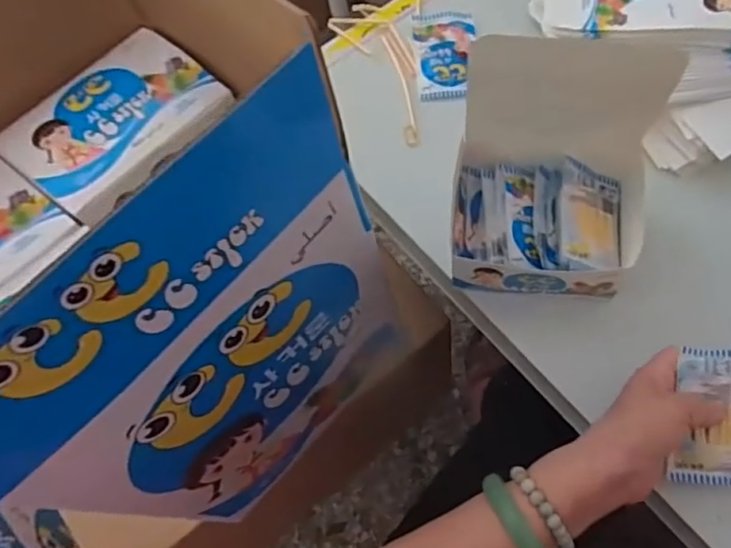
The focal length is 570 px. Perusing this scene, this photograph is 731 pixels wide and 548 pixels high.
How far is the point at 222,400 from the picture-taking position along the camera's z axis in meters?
0.467

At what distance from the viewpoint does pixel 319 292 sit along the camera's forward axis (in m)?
0.494

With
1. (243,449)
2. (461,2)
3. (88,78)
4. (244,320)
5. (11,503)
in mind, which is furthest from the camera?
(11,503)

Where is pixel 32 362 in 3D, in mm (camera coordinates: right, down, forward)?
(-159, 46, 304)

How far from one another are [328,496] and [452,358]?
13.82 inches

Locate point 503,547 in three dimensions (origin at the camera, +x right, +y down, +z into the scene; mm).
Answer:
(87, 174, 339)

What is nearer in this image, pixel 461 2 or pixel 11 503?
pixel 461 2

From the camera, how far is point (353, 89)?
0.656 m

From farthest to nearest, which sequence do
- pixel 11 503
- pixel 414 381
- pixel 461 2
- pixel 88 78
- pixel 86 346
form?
pixel 414 381 > pixel 11 503 > pixel 461 2 > pixel 88 78 > pixel 86 346

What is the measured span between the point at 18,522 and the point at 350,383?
1.639 feet

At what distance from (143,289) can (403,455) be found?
83.9 centimetres

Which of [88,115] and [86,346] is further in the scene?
[88,115]

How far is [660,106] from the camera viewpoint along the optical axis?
381mm

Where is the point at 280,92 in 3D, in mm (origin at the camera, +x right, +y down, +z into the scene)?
(-41, -92, 320)

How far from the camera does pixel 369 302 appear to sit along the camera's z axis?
57.6 centimetres

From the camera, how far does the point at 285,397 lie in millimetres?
557

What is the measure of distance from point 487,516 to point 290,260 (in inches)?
8.82

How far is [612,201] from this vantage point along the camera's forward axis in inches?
18.82

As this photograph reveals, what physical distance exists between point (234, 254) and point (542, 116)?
246 millimetres

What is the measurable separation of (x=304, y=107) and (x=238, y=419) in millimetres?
289

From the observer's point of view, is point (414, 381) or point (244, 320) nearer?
point (244, 320)

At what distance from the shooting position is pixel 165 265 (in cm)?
33.3

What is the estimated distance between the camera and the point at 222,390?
459 mm
